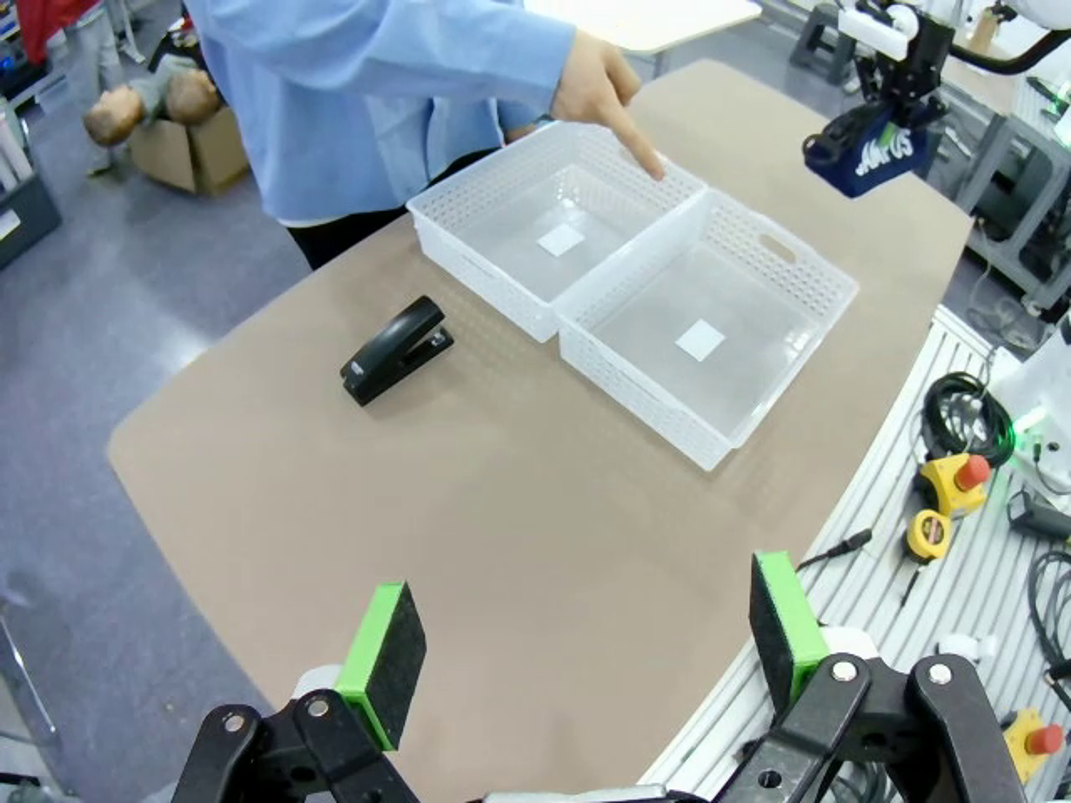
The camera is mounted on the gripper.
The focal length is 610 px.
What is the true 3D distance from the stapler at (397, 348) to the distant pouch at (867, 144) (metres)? roughly 0.542 metres
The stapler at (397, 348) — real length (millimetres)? Estimated 115 millimetres.
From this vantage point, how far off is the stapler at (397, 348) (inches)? Its depth is about 22.1 inches.
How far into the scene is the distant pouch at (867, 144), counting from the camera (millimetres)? 548 millimetres or so.
